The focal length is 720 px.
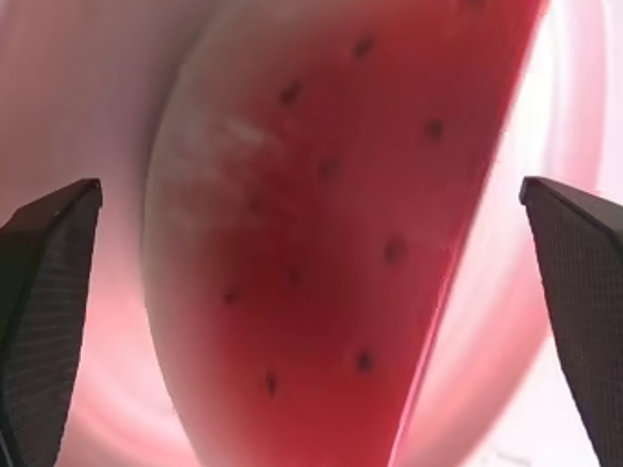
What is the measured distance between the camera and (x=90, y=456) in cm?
14.2

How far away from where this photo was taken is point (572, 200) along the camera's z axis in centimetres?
11.4

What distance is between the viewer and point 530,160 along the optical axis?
0.218 m

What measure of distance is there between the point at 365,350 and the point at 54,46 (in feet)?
0.253

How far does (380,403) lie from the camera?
0.110m

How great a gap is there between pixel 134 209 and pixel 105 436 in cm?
4.6

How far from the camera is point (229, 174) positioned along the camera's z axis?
0.121 metres

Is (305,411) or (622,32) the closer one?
(305,411)

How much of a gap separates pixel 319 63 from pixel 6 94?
56mm

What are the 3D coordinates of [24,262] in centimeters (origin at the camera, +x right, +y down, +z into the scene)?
(-3.8, 0.4, 9.4)

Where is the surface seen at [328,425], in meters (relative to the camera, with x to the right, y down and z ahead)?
(0.002, 0.029, 0.113)

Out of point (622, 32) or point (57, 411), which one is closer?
point (57, 411)

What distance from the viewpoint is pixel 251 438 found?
0.121m

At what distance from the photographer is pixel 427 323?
0.350ft

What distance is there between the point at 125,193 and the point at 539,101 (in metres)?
0.129

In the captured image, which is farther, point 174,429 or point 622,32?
point 622,32

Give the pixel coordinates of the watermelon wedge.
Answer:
(356,255)

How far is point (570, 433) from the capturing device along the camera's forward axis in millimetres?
292
